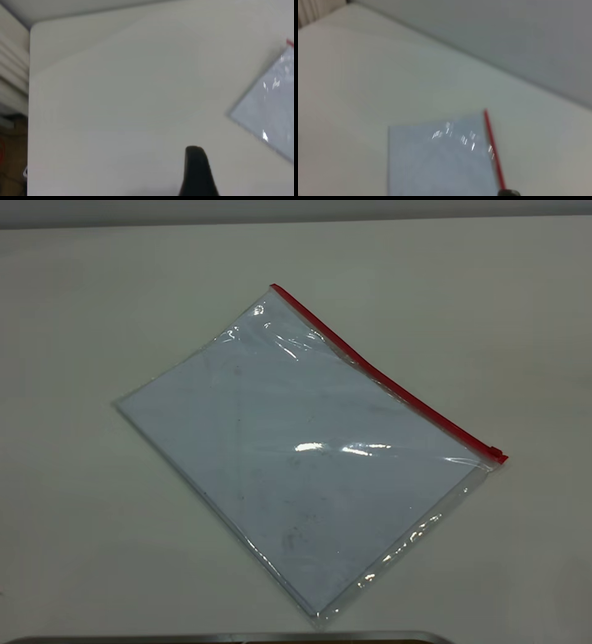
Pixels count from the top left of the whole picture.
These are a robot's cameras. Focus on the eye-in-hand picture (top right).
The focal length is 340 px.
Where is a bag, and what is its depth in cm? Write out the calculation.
Position in the image: (437, 179)
Edge pixels: (388, 181), (503, 181)
Apparent size = 503 - 388 = 115 px
Physical size ~ 23.0 cm
Depth = focal length * physical size / apparent size = 340 * 23.0 / 115 = 68.0 cm
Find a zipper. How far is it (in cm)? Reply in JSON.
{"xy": [494, 150], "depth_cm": 73.9}
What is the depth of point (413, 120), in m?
0.797
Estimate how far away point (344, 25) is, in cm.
104.8
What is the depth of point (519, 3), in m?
0.763
